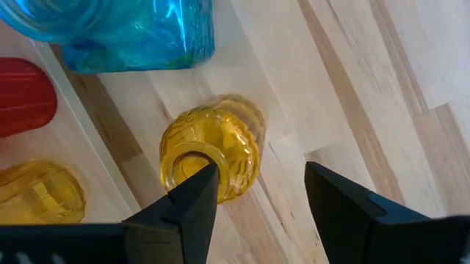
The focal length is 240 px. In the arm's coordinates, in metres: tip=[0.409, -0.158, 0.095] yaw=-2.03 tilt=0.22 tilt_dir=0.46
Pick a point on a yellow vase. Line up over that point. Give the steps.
Yellow vase: pixel (219, 149)
Going straight down, the gripper lands at: (272, 128)
Gap right in the picture ~ -0.024 m
Gap up in the picture ~ 0.006 m, after correcting for the viewing angle (in raw pixels, the point is below the landing spot)
Picture right, in the arm's axes = (cos(yaw), sin(yaw)) = (cos(-2.03), sin(-2.03)) = (-0.443, -0.896)
Picture up, in the arm's axes = (-sin(yaw), cos(yaw)) = (0.896, -0.443)
Move = gap right * picture right + gap up * picture up = -0.024 * (-0.443, -0.896) + 0.006 * (0.896, -0.443) = (0.016, 0.019) m
Target = tip + move = (0.409, -0.158) + (0.016, 0.019) = (0.425, -0.139) m
Length of the move = sqrt(0.016**2 + 0.019**2) = 0.025 m
Lined up already (within 0.02 m)? 0.025 >= 0.02, so no
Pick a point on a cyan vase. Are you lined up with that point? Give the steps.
Cyan vase: pixel (139, 33)
Going straight down, the gripper lands at: (272, 128)
Gap right in the picture ~ -0.048 m
Gap up in the picture ~ 0.060 m
Picture right, in the arm's axes = (cos(yaw), sin(yaw)) = (cos(-2.03), sin(-2.03)) = (-0.443, -0.896)
Picture up, in the arm's axes = (-sin(yaw), cos(yaw)) = (0.896, -0.443)
Move = gap right * picture right + gap up * picture up = -0.048 * (-0.443, -0.896) + 0.060 * (0.896, -0.443) = (0.075, 0.016) m
Target = tip + move = (0.409, -0.158) + (0.075, 0.016) = (0.484, -0.142) m
Length of the move = sqrt(0.075**2 + 0.016**2) = 0.077 m
Lined up (within 0.02 m)? 0.077 >= 0.02, so no
